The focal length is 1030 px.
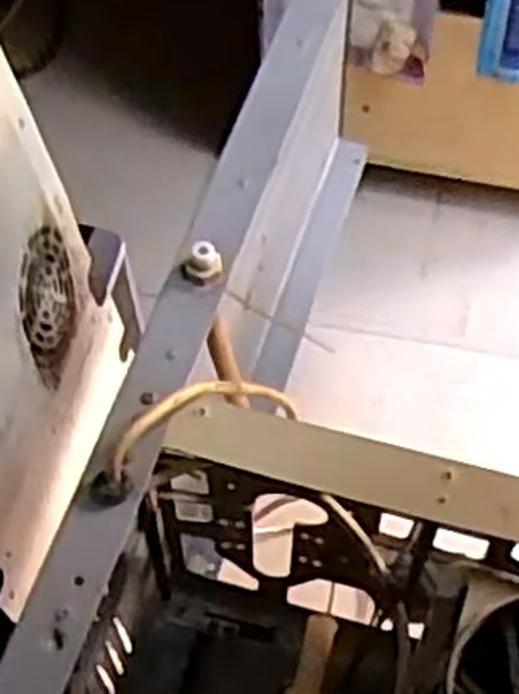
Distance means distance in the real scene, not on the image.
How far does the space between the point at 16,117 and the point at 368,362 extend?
71.0 cm

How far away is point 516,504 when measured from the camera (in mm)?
440

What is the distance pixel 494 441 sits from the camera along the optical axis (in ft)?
4.533

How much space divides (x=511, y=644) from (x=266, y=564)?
0.226 metres

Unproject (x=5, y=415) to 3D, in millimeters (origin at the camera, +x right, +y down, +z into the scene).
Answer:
(-189, 52, 768)

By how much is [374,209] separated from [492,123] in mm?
210

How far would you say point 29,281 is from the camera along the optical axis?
805 millimetres

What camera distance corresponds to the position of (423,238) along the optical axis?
1502mm

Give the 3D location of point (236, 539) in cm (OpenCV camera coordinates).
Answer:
(-1.4, 11.5, 60.1)

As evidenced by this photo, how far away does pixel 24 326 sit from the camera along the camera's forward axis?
0.802m

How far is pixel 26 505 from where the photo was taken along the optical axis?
794mm

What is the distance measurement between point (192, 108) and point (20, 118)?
1.309 m

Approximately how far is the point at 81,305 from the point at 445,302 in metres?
0.683

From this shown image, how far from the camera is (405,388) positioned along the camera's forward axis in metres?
1.380

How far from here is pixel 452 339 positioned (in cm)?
140.4

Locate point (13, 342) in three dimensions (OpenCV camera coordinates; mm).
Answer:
(-184, -1, 782)

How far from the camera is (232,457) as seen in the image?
45.4 centimetres

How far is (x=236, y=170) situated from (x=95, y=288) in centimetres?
38.2
